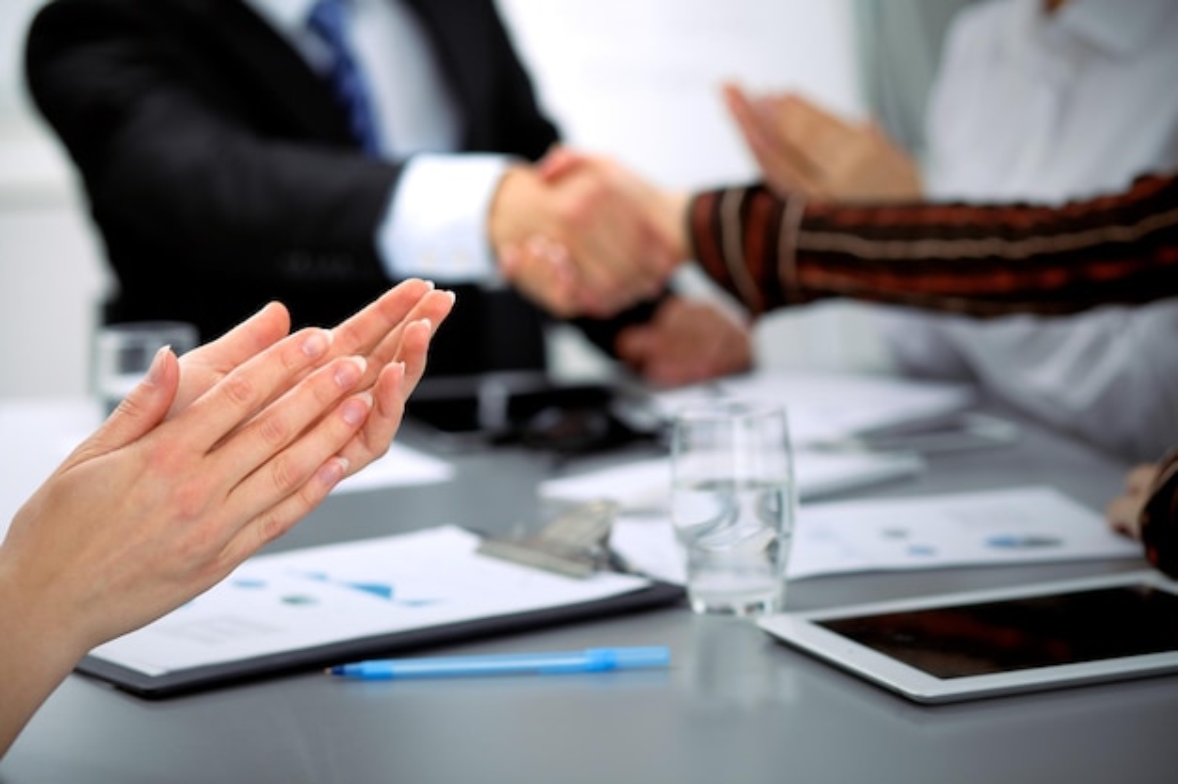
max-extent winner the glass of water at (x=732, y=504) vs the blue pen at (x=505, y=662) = blue pen
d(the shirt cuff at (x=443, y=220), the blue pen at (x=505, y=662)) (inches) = 30.9
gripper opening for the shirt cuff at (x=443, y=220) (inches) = 3.2
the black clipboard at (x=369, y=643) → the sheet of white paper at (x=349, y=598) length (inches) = 2.9
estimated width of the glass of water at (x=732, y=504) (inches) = 2.1
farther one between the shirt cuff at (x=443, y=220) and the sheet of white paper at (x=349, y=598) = shirt cuff
